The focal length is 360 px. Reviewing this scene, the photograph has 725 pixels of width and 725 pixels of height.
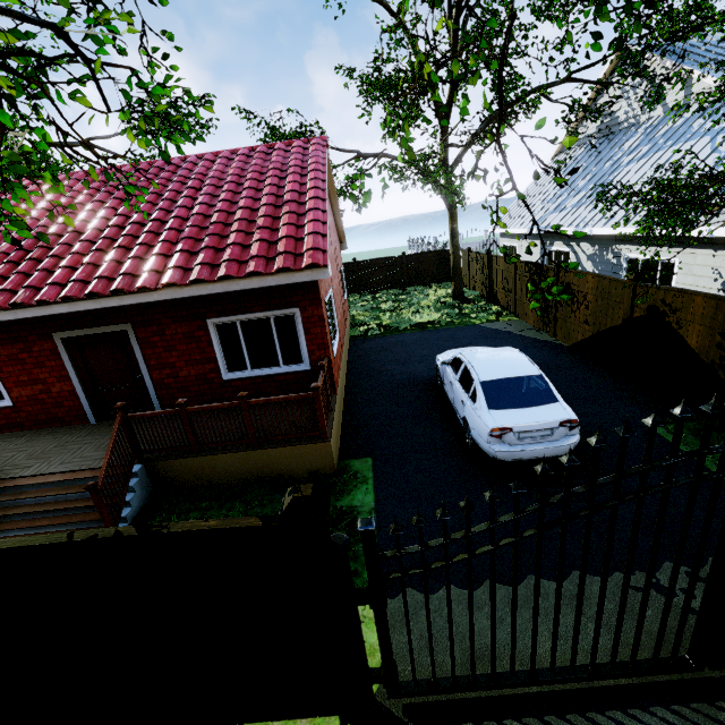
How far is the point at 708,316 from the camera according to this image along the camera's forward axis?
6609 millimetres

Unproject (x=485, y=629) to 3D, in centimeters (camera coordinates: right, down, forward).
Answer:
(137, 298, 405)

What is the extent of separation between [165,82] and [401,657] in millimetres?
6648

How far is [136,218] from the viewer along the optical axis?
8570 millimetres

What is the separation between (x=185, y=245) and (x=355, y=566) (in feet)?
22.6

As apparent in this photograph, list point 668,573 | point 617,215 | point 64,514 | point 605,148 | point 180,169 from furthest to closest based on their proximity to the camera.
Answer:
point 605,148 > point 617,215 > point 180,169 > point 64,514 > point 668,573

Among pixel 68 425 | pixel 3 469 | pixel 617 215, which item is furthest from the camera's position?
pixel 617 215

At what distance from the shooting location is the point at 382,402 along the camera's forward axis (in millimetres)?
9344

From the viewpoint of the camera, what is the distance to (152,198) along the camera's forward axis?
9.20 metres

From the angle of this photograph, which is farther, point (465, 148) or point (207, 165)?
point (465, 148)

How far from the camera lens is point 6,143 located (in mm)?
19203

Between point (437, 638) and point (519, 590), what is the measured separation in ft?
3.81

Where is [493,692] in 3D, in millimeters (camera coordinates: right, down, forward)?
(1273, 3213, 3527)

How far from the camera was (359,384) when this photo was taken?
1062 centimetres

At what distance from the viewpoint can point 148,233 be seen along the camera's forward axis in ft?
26.6

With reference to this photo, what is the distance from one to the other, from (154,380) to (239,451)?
3237 millimetres

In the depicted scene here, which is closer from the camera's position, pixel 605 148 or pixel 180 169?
pixel 180 169

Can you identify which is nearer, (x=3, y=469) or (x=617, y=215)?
(x=3, y=469)

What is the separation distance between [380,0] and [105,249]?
12039mm

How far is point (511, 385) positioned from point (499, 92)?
229 inches

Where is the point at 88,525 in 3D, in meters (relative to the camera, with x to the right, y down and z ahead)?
(-4.64, 2.76, 6.15)

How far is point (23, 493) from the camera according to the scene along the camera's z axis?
655 cm

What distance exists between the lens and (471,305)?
56.6ft
